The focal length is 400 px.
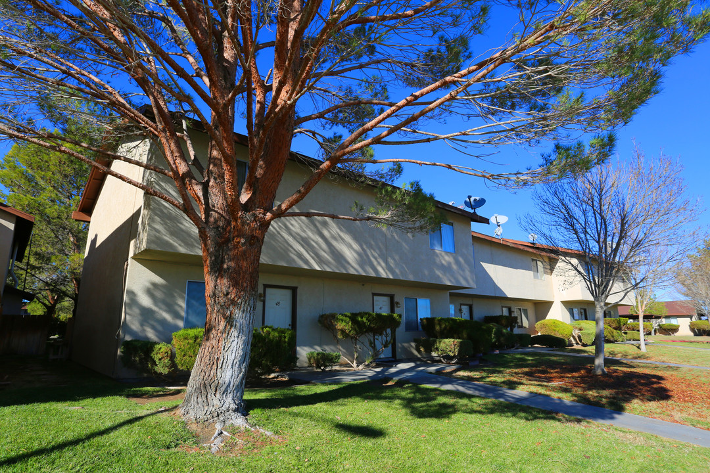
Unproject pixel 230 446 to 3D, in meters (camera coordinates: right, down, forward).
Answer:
(-1.47, 2.47, 4.74)

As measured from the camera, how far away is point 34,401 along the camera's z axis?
655cm

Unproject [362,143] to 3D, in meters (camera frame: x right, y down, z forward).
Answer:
(0.11, -1.41, 6.10)

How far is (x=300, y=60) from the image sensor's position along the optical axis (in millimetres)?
7176

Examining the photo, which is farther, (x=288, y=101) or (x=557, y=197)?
(x=557, y=197)

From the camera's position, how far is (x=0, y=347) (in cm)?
1600

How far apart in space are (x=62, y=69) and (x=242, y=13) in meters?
2.98

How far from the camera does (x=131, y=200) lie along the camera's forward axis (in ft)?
35.2

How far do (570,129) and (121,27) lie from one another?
650 cm

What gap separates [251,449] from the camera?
15.6ft

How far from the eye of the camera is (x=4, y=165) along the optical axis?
21109 millimetres

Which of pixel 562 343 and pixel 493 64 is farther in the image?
pixel 562 343

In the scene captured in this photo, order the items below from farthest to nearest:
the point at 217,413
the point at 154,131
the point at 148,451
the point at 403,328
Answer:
the point at 403,328
the point at 154,131
the point at 217,413
the point at 148,451

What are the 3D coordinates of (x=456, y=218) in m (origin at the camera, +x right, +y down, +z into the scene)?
(4.37, -0.78, 17.31)

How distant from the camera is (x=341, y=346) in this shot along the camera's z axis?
13344 mm

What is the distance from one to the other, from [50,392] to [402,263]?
10.3m

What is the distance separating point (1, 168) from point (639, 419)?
28.3m

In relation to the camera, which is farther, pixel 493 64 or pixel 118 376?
pixel 118 376

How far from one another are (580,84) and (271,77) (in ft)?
19.6

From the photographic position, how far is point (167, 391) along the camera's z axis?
8.05 metres

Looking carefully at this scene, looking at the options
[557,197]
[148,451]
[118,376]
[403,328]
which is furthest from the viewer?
[403,328]

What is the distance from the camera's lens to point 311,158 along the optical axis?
1109 cm

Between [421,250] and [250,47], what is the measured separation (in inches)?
423
